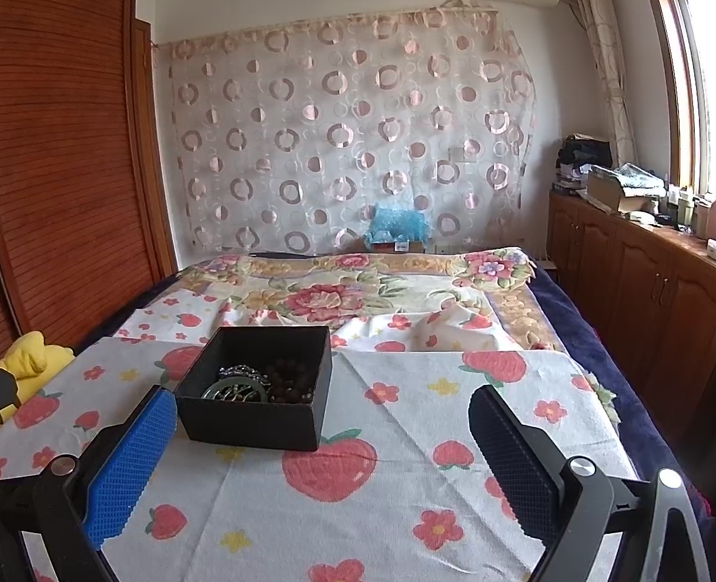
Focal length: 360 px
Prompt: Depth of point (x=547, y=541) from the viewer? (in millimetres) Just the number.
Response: 56

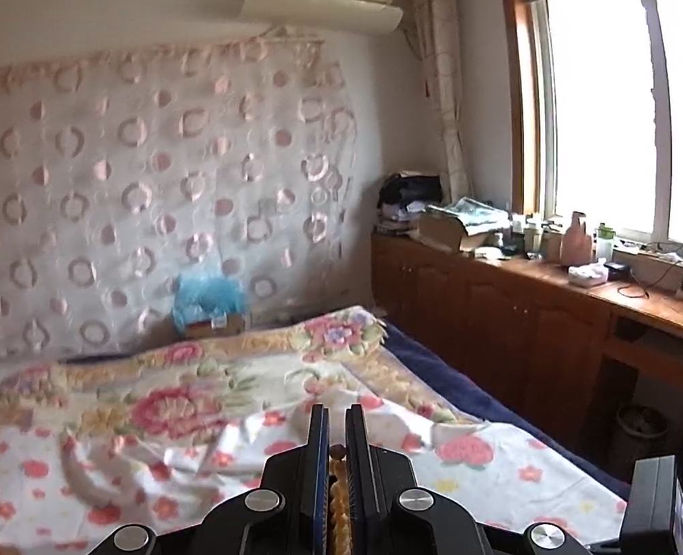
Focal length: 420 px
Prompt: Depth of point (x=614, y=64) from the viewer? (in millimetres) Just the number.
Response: 1464

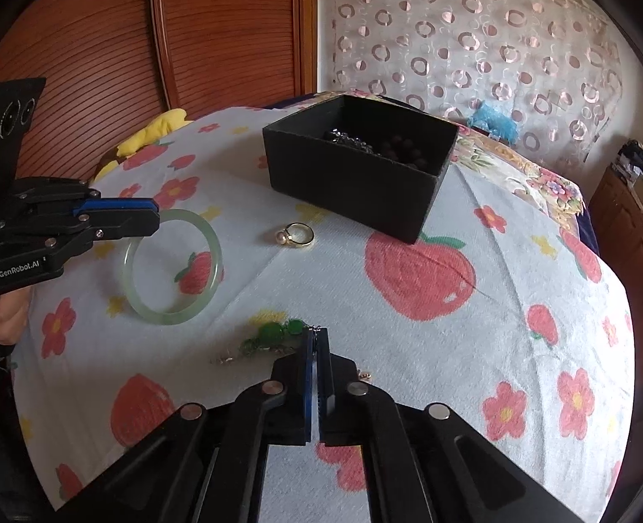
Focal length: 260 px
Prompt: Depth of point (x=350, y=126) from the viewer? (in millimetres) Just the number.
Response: 254

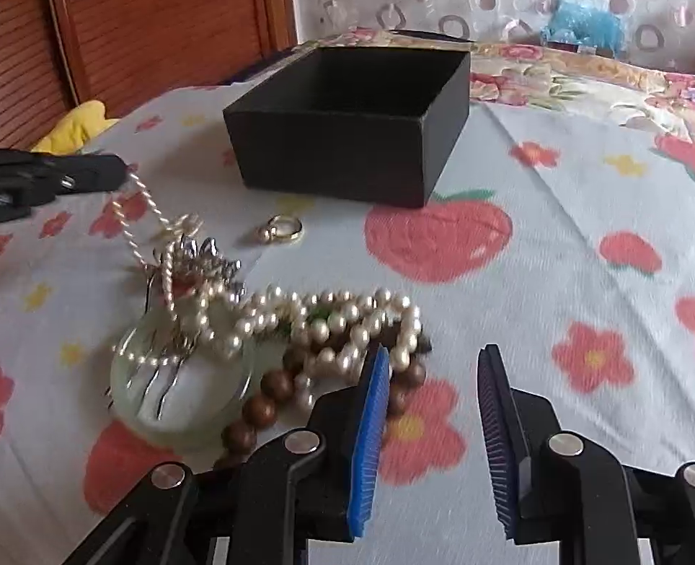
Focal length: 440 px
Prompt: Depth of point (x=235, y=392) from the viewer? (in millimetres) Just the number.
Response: 180

